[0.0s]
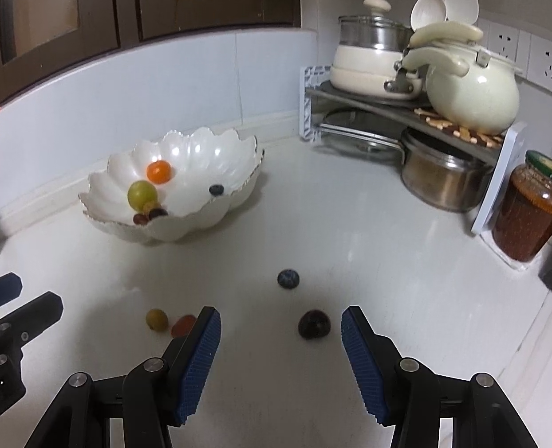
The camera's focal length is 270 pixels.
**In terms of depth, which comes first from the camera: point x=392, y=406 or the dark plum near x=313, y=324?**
Point x=392, y=406.

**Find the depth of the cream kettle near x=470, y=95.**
26.8 centimetres.

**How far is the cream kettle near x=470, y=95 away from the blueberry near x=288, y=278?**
33.8 centimetres.

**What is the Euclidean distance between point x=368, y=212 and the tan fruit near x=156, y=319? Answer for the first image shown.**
30.6 centimetres.

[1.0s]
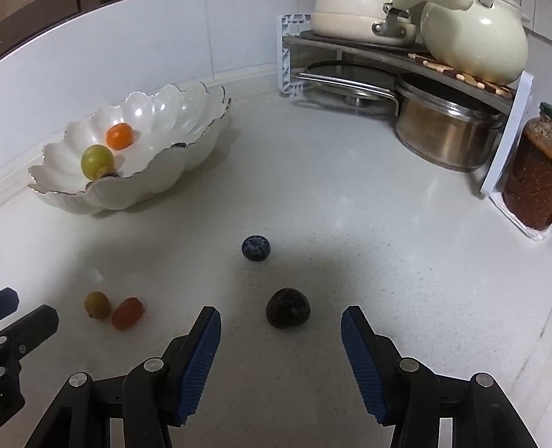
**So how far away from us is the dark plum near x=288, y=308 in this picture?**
16.7 centimetres.

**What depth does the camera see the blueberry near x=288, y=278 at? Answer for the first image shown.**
27.5 centimetres.

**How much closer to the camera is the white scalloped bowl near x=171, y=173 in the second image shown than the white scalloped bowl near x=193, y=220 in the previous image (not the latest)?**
4.8 centimetres.

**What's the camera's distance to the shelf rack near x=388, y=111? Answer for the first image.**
36.5 centimetres.

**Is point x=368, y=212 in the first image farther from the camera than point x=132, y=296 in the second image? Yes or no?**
Yes.

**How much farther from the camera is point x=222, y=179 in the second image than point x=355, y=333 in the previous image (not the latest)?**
21.0 centimetres.

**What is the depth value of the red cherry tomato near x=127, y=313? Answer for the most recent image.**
17.5 centimetres.

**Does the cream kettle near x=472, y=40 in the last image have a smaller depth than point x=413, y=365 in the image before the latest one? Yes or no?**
No.

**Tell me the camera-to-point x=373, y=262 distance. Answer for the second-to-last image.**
30.3 centimetres.

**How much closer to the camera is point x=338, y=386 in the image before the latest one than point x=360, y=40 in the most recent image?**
11.8 centimetres.

